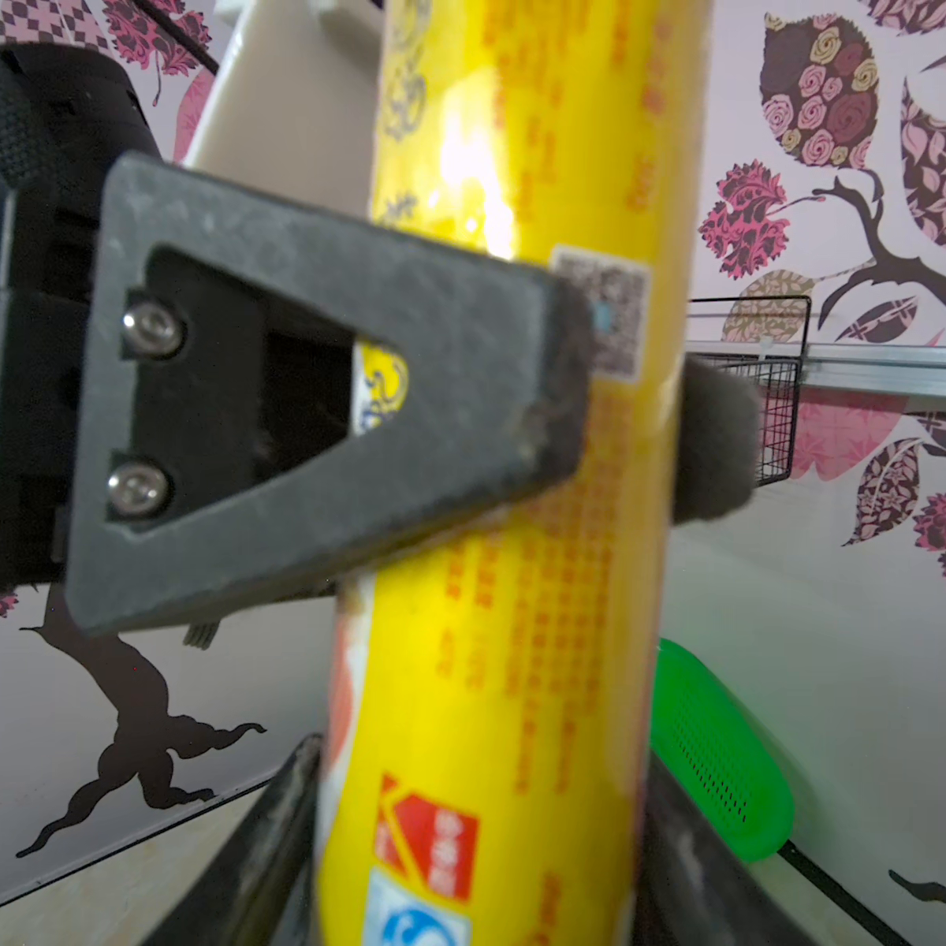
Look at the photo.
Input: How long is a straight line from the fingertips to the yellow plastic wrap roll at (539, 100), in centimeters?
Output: 9.5 centimeters from the fingertips.
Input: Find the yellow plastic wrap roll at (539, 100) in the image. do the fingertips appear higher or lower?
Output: In the image, the fingertips appear lower than the yellow plastic wrap roll at (539, 100).
